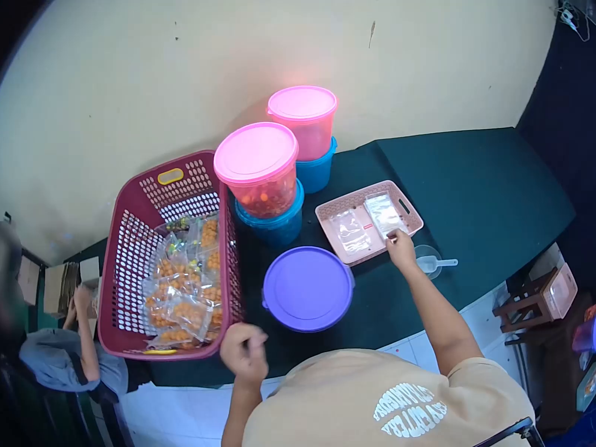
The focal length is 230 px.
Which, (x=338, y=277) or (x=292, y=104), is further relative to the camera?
(x=292, y=104)

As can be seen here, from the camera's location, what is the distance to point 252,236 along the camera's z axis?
2.481 feet

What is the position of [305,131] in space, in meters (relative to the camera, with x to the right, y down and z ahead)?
(0.017, -0.286, 0.675)

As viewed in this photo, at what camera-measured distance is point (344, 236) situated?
30.98 inches

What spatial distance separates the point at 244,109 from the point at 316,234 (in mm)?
509

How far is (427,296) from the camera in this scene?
0.42 meters

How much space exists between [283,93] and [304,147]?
7.62 inches

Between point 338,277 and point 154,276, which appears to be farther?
point 154,276

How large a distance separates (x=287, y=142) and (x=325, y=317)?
41.5 centimetres

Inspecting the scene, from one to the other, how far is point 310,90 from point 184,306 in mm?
725

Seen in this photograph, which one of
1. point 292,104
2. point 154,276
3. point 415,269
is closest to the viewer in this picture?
point 415,269

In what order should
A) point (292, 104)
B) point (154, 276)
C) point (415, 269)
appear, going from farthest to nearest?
1. point (154, 276)
2. point (292, 104)
3. point (415, 269)

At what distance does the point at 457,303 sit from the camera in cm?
68.1

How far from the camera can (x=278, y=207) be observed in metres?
0.61

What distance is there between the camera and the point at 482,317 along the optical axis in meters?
1.20

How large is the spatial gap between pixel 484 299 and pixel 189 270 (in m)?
1.89

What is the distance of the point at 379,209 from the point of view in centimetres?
81.5

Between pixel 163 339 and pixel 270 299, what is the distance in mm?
367

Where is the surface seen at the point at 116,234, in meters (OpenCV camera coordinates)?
(-0.592, 0.031, 0.564)

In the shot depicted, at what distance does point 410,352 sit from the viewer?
118.2 cm

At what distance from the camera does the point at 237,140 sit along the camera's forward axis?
53.2 centimetres

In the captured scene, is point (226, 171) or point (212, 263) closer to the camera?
point (226, 171)

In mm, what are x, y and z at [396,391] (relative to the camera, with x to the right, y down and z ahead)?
(111, 201, 198)
